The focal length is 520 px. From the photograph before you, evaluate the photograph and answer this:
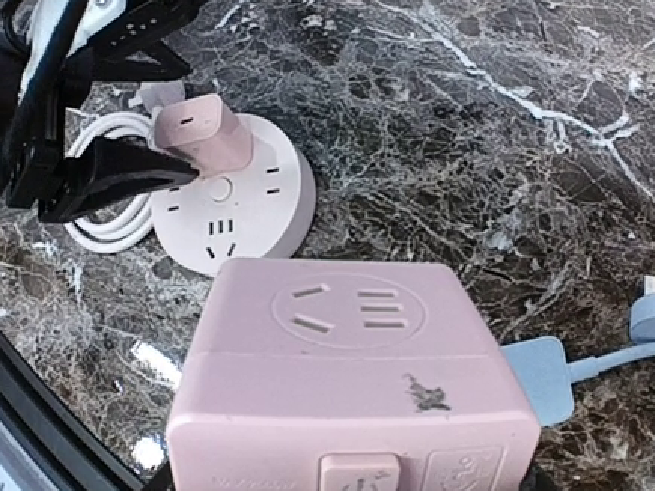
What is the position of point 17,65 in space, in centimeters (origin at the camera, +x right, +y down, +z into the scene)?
(-14.3, -8.1, 19.8)

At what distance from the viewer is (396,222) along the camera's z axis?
11.69 inches

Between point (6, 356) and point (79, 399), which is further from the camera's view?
point (6, 356)

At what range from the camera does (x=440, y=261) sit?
28.5cm

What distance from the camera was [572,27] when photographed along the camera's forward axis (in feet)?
0.958

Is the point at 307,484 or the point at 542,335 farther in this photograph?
the point at 542,335

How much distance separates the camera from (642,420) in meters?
0.233

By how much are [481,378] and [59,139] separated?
201mm

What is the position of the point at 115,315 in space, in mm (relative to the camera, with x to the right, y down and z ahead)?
(-147, 49, 336)

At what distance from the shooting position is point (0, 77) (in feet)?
0.632

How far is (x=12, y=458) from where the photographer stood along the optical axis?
1.093ft

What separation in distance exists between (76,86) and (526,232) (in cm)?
24.5

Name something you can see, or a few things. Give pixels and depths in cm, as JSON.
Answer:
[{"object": "pink cube socket", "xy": [347, 372], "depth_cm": 8.3}, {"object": "plug", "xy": [201, 131], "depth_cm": 26.3}, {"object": "round socket", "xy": [249, 214], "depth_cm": 29.1}]

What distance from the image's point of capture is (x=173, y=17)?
176mm

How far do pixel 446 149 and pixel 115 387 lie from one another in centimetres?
26.6

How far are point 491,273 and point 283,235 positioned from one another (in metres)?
0.117

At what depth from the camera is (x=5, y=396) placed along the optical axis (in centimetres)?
35.0
